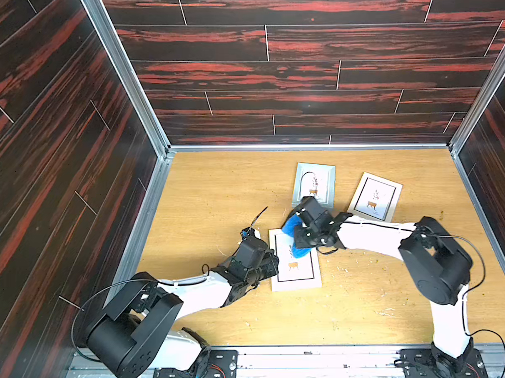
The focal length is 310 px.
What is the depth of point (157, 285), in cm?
49.3
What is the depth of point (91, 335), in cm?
43.9
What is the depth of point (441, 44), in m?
0.92
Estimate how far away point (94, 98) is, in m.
0.84
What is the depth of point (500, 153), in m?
0.98
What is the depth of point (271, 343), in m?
0.79
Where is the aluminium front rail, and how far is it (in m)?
(281, 372), 0.751 m
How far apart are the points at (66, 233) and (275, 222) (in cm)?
56.3
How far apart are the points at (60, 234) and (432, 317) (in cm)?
85.3
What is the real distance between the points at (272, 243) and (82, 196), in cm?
53.2
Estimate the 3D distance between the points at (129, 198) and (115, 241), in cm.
15.3
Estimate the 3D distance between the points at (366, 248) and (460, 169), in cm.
80.4
